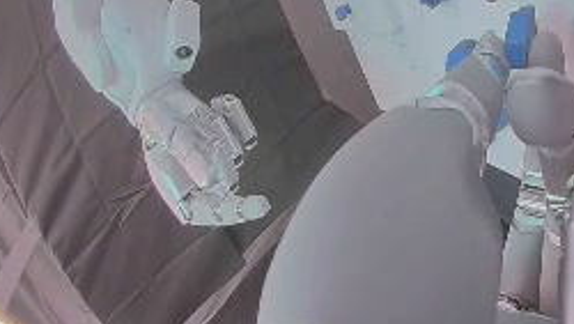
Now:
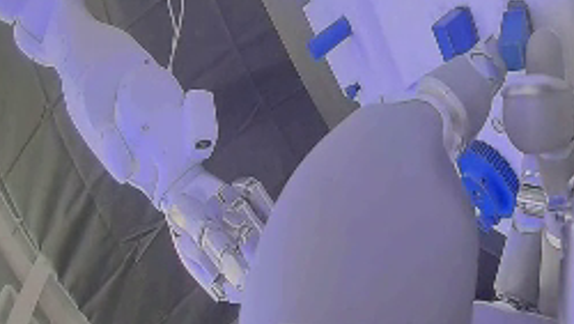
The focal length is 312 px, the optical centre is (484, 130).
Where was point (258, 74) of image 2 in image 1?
[253, 39]
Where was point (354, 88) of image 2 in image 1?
[344, 11]
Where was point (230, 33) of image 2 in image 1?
out of view
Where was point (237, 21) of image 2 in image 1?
out of view
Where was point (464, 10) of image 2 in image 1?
out of view
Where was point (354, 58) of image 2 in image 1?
out of view
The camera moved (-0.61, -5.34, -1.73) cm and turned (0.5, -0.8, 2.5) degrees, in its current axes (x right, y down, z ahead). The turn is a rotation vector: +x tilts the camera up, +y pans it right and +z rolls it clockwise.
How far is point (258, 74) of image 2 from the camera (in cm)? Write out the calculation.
Same point in image 1: (253, 39)
Lens distortion: too large to triangulate
Estimated depth ≈ 91.5 cm
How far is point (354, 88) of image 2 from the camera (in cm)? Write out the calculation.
Same point in image 1: (344, 11)
Lens distortion: too large to triangulate
Estimated depth ≈ 30.2 cm
